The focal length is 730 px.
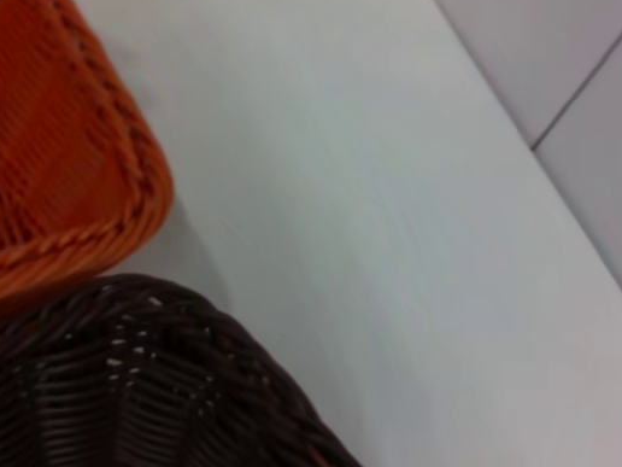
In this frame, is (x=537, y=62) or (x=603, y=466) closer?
(x=603, y=466)

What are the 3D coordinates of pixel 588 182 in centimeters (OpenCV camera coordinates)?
(15.9, -2.9, 42.6)

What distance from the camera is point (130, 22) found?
418 millimetres

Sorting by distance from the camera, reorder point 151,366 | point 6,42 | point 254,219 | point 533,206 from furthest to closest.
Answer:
1. point 533,206
2. point 254,219
3. point 6,42
4. point 151,366

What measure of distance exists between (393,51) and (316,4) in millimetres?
58

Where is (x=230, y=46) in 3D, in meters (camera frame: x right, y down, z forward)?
(-0.047, -0.110, 0.430)

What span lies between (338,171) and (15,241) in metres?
0.171

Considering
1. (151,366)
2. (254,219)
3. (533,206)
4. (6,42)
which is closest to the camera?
(151,366)

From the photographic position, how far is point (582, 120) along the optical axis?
421mm

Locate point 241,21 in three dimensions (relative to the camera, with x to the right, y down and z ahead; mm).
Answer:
(-42, -129, 445)

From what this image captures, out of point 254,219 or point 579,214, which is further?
point 579,214

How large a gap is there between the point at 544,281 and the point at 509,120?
0.118 metres

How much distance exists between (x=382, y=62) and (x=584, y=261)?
0.557ft

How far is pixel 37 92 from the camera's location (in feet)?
0.996

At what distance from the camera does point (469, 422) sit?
13.34 inches

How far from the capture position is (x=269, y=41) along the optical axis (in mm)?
442

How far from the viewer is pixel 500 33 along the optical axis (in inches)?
18.22

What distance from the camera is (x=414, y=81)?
1.508ft

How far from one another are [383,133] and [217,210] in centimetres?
11.9

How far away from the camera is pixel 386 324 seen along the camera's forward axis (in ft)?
1.166

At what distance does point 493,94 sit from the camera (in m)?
0.474

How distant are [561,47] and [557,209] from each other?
9.2cm

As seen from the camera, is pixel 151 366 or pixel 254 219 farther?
pixel 254 219
